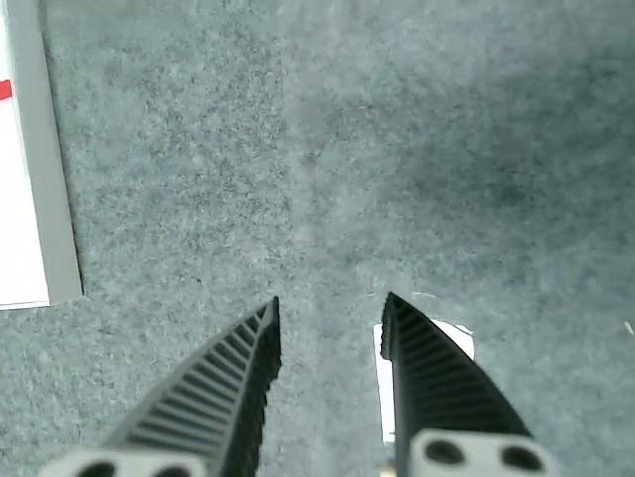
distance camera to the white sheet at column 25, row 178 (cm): 23.0
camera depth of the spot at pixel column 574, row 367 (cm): 16.2
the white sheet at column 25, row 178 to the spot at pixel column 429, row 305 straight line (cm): 20.9
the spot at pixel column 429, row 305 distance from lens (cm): 17.9
